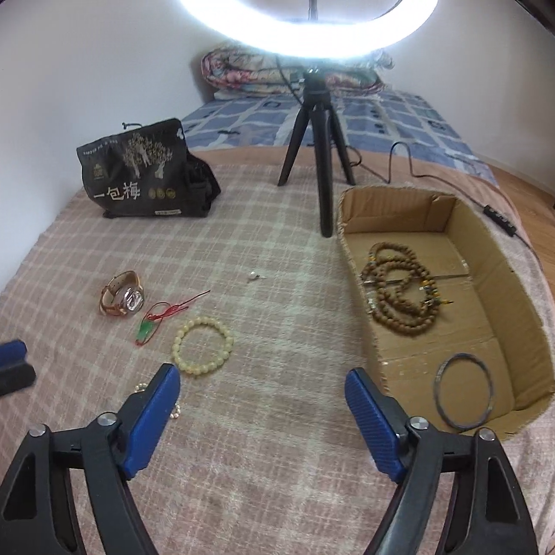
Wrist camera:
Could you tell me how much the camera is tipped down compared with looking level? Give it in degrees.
~51°

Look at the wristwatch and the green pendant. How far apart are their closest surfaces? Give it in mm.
~20 mm

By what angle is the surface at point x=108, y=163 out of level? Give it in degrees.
~80°

